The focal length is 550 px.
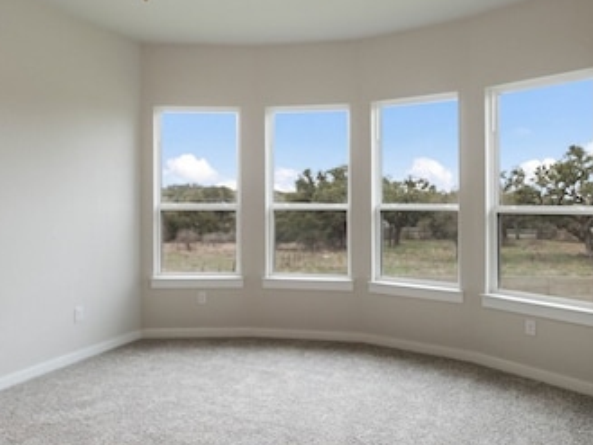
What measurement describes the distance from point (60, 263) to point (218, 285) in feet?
4.65

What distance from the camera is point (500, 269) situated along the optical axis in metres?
4.26

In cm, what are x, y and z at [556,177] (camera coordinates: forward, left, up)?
(386, -189, 33)

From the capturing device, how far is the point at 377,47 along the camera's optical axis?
483 centimetres

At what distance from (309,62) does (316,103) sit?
15.7 inches

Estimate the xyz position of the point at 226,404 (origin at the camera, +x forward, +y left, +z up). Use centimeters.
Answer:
(366, 44, -116)

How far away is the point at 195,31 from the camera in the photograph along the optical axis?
4809 mm

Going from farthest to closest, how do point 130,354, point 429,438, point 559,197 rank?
point 130,354, point 559,197, point 429,438

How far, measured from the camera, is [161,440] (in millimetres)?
3158

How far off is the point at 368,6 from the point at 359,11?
0.14 metres

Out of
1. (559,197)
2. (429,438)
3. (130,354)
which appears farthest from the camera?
(130,354)

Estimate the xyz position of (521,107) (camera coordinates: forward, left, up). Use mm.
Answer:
(4051, -1729, 886)

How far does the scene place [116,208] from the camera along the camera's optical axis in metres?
5.06

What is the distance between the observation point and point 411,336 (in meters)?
4.76

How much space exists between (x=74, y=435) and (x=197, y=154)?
286 cm

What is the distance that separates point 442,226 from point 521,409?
169 cm

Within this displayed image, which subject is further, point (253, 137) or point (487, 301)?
point (253, 137)

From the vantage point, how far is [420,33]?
4559mm

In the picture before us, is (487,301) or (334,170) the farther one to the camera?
(334,170)

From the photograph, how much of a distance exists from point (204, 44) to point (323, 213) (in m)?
1.96

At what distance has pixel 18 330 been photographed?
13.7 ft

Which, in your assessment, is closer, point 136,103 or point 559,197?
point 559,197

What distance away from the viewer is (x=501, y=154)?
4.20m
